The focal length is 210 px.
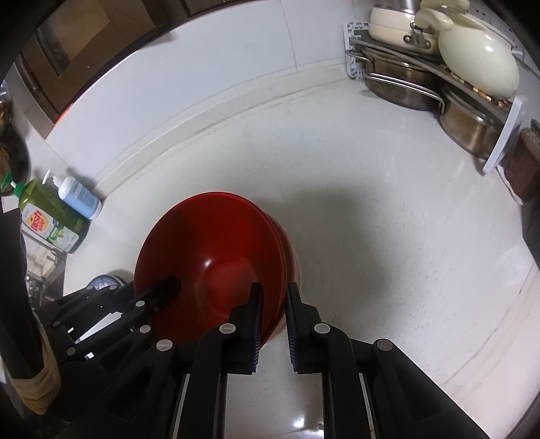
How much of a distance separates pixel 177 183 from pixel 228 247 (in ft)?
0.767

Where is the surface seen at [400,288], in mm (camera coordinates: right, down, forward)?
(132, 58, 180)

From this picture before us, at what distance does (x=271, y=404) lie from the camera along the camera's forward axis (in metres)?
0.155

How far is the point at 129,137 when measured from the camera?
1.121ft

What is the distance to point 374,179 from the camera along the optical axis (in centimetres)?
24.7

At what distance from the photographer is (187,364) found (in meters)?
0.064

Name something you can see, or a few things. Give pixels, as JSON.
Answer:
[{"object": "blue pump bottle", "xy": [79, 199]}, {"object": "green dish-soap bottle", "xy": [50, 222]}]

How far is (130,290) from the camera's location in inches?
5.09

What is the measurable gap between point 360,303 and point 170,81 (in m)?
0.478

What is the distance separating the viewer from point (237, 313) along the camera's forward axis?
9.3 cm

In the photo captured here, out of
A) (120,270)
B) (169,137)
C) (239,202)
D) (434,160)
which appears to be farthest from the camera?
(169,137)

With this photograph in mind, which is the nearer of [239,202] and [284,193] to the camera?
[239,202]

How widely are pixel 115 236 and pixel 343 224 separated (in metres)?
0.399

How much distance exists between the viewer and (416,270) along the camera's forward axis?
0.598 ft

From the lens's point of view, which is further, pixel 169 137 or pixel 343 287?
pixel 169 137

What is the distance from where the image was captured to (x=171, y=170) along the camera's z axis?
0.361m

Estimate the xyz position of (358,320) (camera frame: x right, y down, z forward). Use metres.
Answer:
(0.083, 0.086, 0.177)

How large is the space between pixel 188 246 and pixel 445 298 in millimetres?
268
